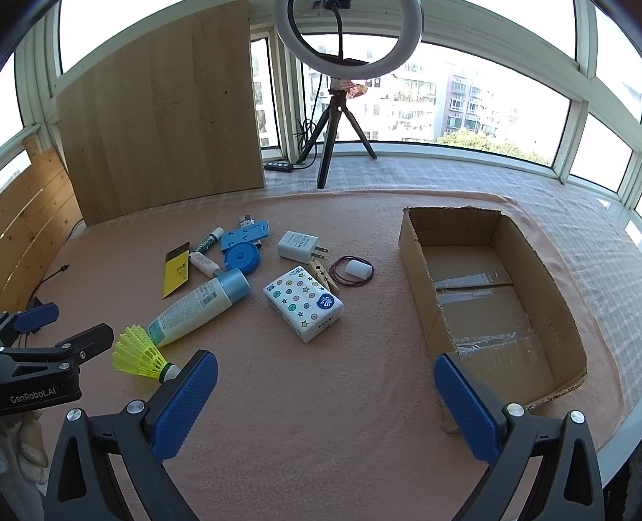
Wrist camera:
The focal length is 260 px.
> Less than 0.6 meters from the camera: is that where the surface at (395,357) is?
Yes.
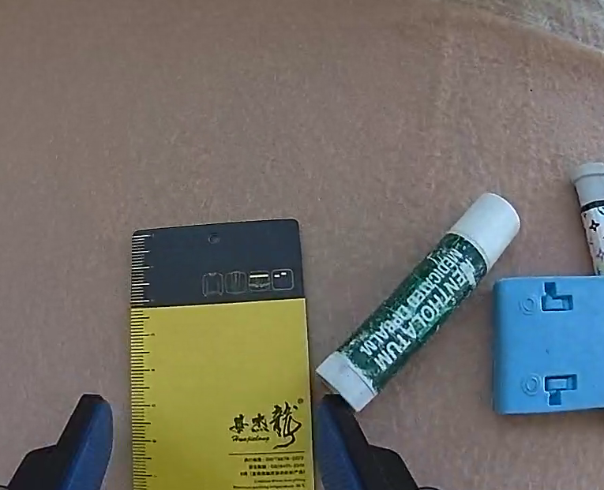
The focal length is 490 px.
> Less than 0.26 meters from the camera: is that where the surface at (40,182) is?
Yes.
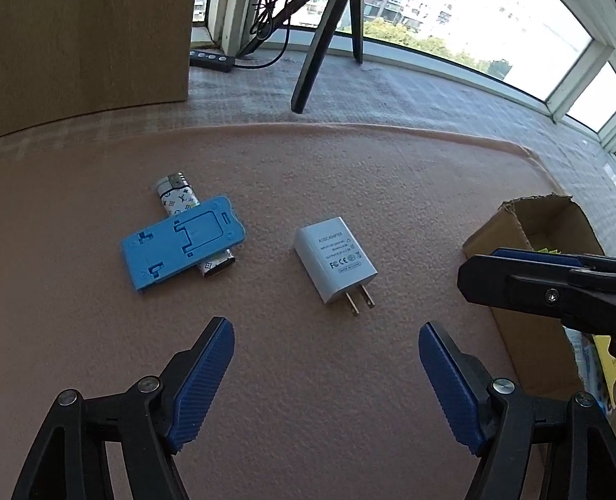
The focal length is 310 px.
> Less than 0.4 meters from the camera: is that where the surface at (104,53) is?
Yes.
